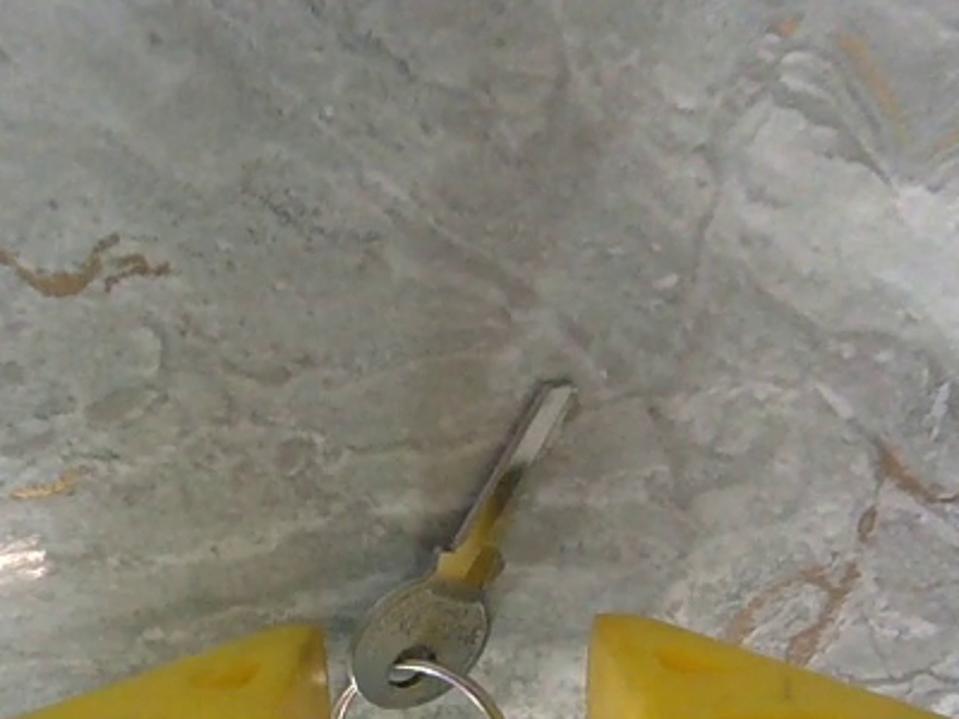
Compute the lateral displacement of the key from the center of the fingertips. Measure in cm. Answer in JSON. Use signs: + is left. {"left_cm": 0.3}
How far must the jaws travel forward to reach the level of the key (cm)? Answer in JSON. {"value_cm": 0.7}
